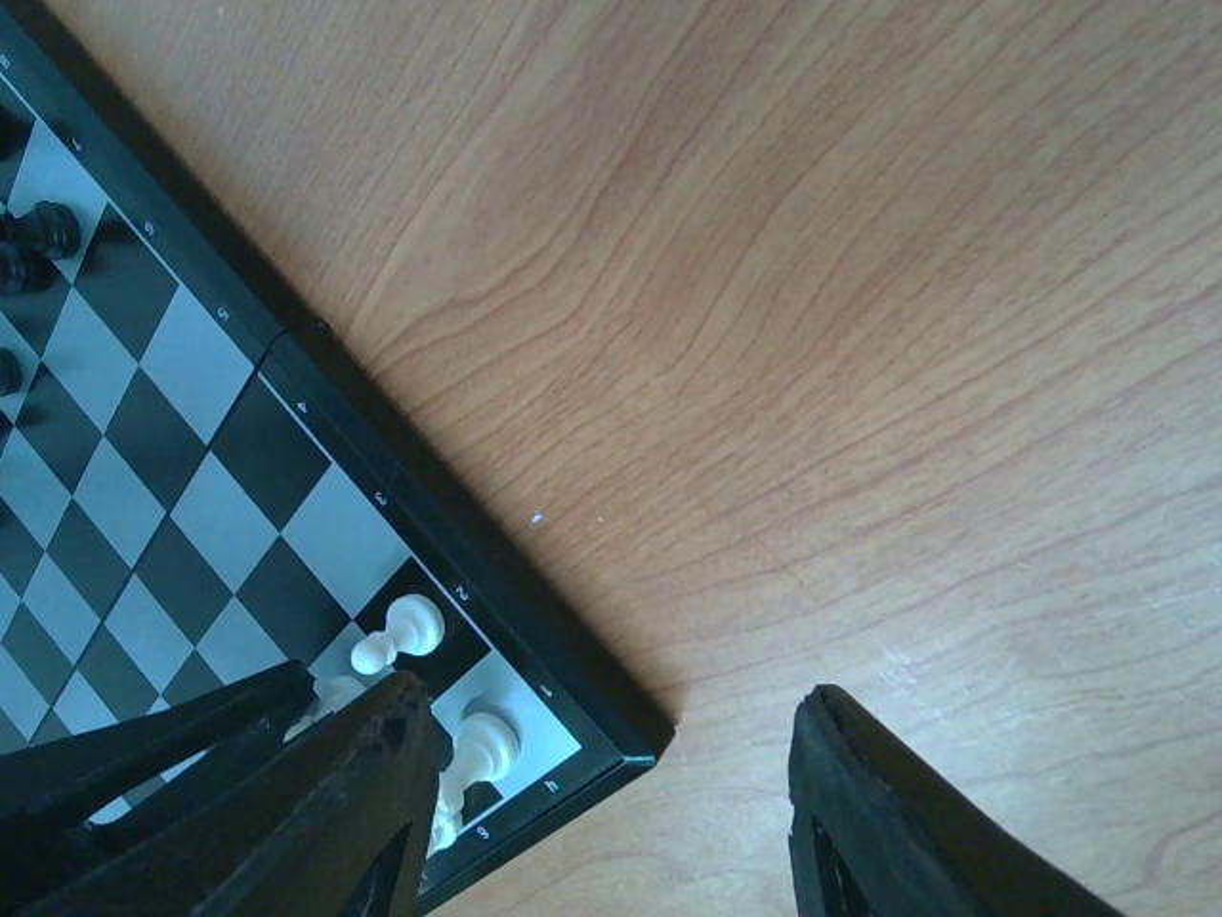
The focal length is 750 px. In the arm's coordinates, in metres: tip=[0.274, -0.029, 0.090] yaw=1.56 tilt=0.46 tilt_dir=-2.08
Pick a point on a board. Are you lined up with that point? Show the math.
Board: at (222, 505)
Spot straight below the gripper: (767, 509)
Offset right in the image ≈ -0.152 m
Offset up in the image ≈ -0.012 m
Image right, in the arm's axes = (cos(yaw), sin(yaw)) = (cos(1.56), sin(1.56)) = (0.011, 1.000)
Image up, in the arm's axes = (-sin(yaw), cos(yaw)) = (-1.000, 0.011)
Move = offset right * image right + offset up * image up = -0.152 * (0.011, 1.000) + (-0.012) * (-1.000, 0.011) = (0.010, -0.152) m
New position = tip + move = (0.274, -0.029) + (0.010, -0.152) = (0.284, -0.181) m
Length of the move = sqrt(0.010^2 + (-0.152)^2) = 0.152 m
Lined up (within 0.02 m)? 0.152 >= 0.02, so no
